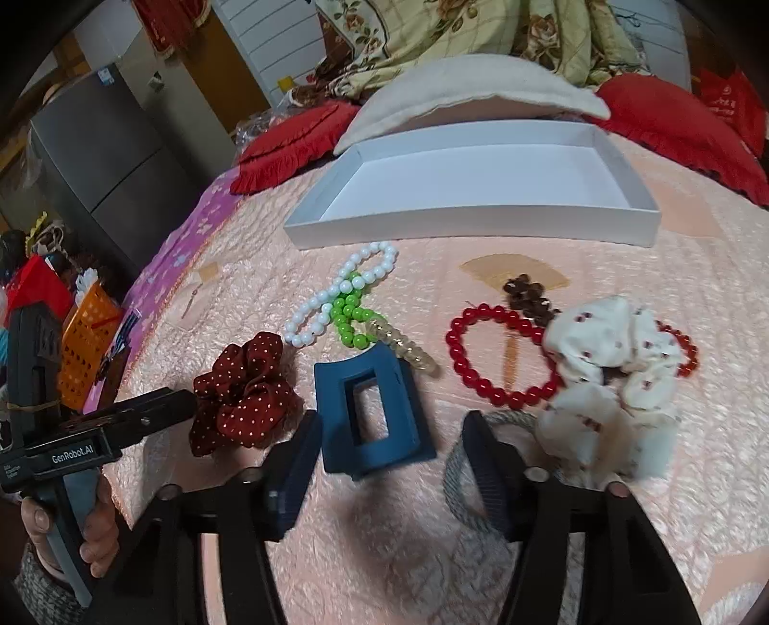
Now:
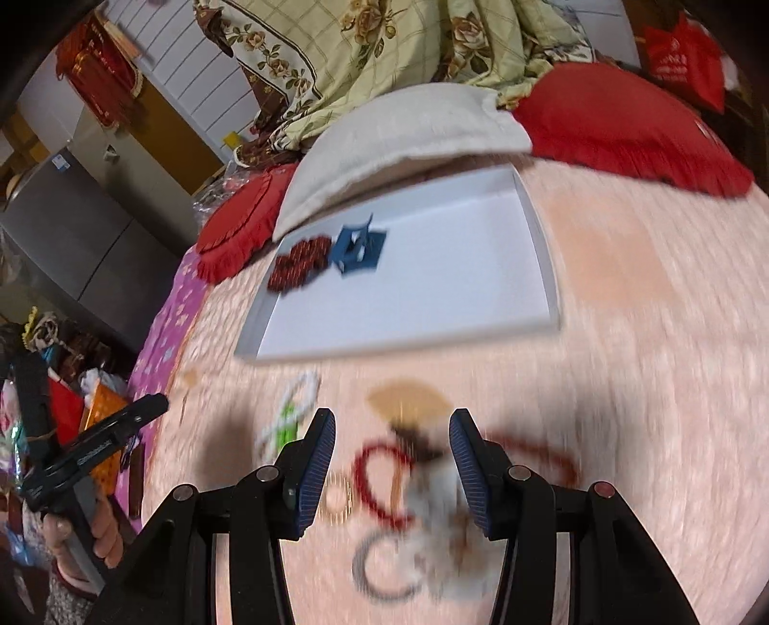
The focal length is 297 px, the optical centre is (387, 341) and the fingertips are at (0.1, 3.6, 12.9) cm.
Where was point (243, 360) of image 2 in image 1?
[290, 240]
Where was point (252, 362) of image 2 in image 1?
[302, 241]
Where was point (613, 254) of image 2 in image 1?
[681, 203]
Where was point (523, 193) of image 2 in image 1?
[606, 144]
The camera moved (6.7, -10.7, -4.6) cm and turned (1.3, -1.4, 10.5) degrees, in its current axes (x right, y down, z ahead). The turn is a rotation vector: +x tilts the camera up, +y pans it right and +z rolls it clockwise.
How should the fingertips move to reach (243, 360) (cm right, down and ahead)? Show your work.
In image 1: (290, 240)
Lens distortion: too large to triangulate
Depth ≈ 32.6 cm
Right of the camera ≈ -17.2 cm
Down from the camera ≈ 2.3 cm
From the fingertips = (right, down, depth) − fingertips = (-17.2, 2.3, 32.6) − (0.1, 3.6, 12.9) = (-17.3, -1.3, 19.7) cm
Is that point where the fingertips would close? no
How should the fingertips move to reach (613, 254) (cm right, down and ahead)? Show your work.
In image 1: (681, 203)
Lens distortion: too large to triangulate
Depth ≈ 19.7 cm
Right of the camera ≈ 20.0 cm
Down from the camera ≈ -7.7 cm
From the fingertips = (right, down, depth) − fingertips = (20.0, -7.7, 19.7) − (0.1, 3.6, 12.9) = (19.9, -11.3, 6.8) cm
Is that point where the fingertips would close? no
